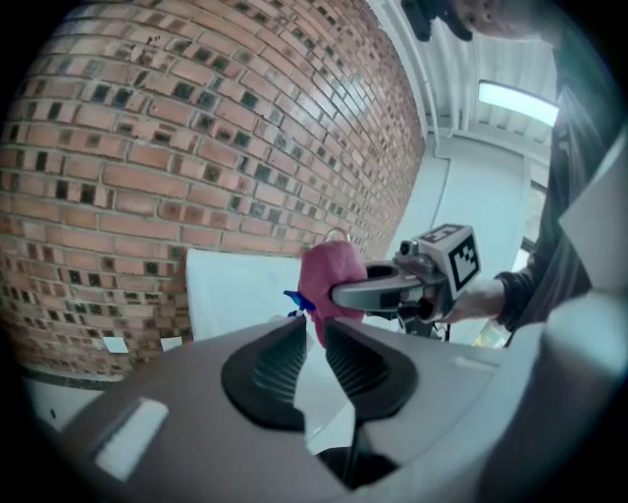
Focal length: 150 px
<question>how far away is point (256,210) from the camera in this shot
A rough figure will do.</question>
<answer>Roughly 477 mm from the viewpoint.</answer>
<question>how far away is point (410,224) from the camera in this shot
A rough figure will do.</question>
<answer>Roughly 1618 mm from the viewpoint.</answer>
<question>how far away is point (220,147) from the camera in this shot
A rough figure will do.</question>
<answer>Roughly 317 mm from the viewpoint.</answer>
